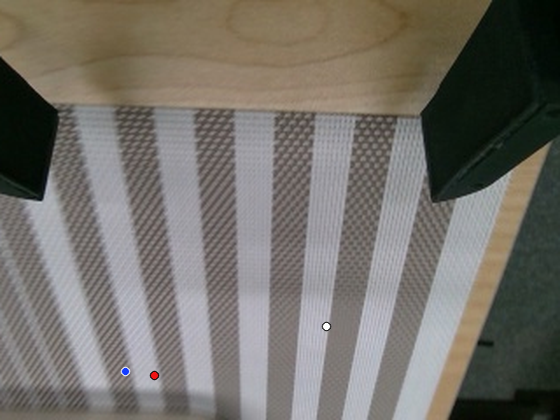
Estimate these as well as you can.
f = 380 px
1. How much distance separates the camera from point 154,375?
0.157 m
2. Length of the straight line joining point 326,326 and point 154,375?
0.076 m
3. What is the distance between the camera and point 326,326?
0.143 m
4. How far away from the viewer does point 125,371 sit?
0.157 m
